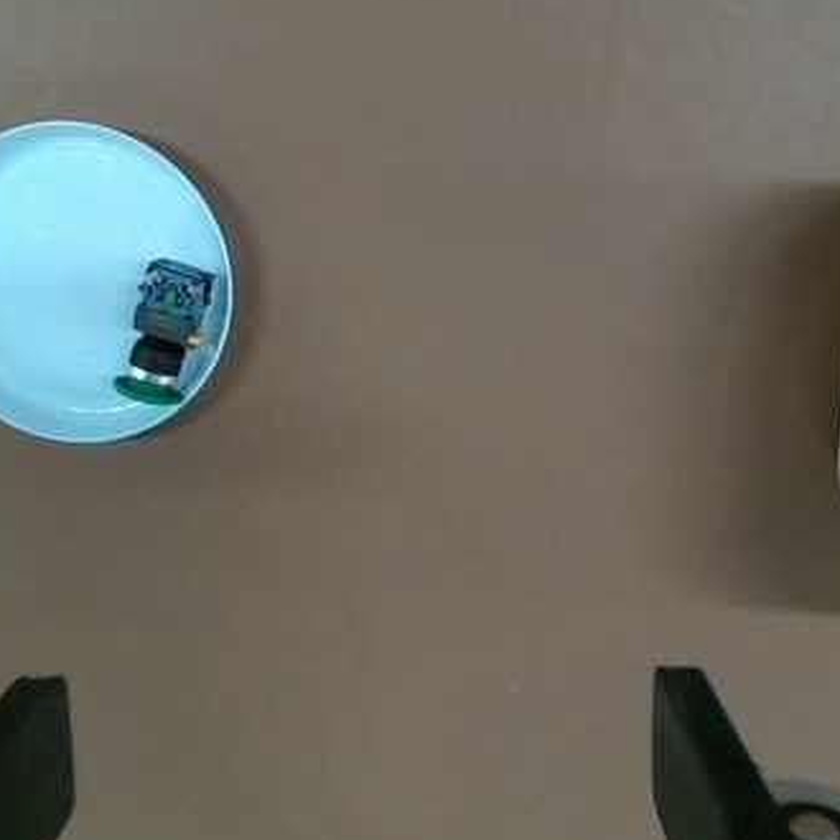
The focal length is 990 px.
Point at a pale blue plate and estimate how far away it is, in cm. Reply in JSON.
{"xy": [47, 222], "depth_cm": 57.1}
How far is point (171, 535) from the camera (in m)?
0.604
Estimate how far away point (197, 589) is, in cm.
60.9
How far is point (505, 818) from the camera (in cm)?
62.8
